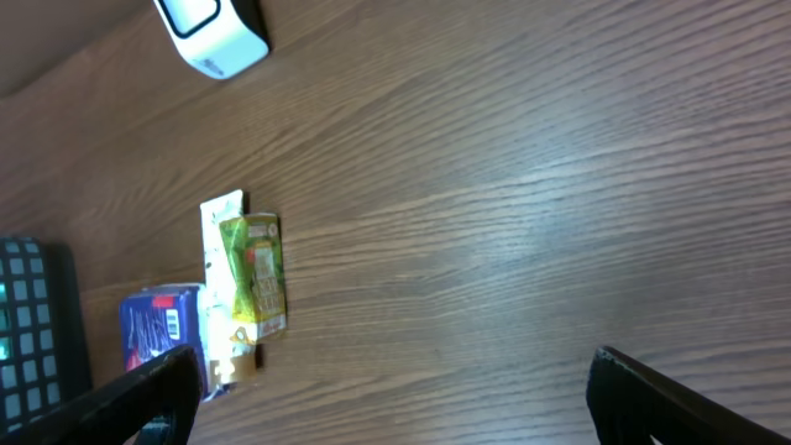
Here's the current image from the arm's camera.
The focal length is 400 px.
1. tcp to the black barcode along the approach axis, how far
Reply in plain English.
It's 0.292 m.
2. Do we move right or left to line up with the black barcode? Reply in plain English.
Left, no doubt.
